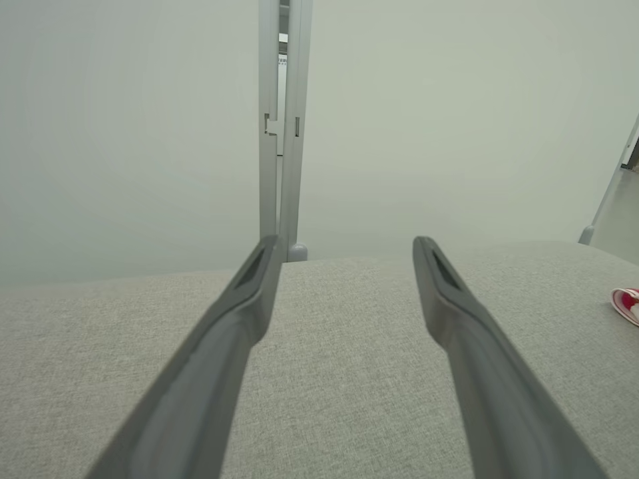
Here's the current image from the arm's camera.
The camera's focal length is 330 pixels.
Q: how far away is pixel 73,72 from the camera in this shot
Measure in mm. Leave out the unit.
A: 483
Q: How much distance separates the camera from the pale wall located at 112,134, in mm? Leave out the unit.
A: 535
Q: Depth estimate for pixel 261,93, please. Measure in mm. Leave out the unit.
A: 568
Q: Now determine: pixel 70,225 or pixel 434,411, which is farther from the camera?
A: pixel 70,225
